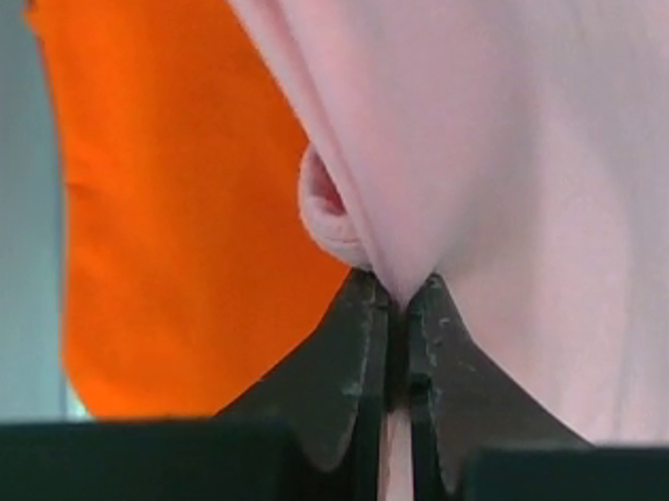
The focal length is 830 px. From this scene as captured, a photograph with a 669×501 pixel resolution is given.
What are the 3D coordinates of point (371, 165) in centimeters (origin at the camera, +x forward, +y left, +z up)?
(13.7, -0.6, 1.4)

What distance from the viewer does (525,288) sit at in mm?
163

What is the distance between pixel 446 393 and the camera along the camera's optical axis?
89 millimetres

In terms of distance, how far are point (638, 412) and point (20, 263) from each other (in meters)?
0.284

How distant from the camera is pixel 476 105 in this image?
0.159 m

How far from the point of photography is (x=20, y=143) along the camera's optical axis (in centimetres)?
37.6

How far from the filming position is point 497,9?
16.6 cm

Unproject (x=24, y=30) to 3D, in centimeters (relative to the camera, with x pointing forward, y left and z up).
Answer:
(37.6, 13.7, 9.8)

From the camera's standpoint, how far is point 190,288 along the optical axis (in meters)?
0.312

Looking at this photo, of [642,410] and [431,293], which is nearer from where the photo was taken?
[431,293]

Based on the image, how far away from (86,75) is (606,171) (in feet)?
0.701

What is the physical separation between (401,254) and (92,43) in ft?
0.729

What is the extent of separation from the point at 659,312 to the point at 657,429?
2.7 centimetres

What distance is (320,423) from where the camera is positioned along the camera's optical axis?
0.268 ft

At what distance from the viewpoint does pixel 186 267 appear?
312 millimetres

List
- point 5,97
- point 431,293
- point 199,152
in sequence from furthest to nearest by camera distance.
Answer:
1. point 5,97
2. point 199,152
3. point 431,293

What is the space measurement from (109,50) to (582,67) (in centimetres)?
19.8

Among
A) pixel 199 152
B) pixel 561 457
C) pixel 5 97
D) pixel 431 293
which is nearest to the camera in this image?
pixel 561 457

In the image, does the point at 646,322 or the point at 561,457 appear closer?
the point at 561,457

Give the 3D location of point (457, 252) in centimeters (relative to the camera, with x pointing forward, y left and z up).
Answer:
(14.9, -2.2, 0.0)

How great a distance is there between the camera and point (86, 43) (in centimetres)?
31.8
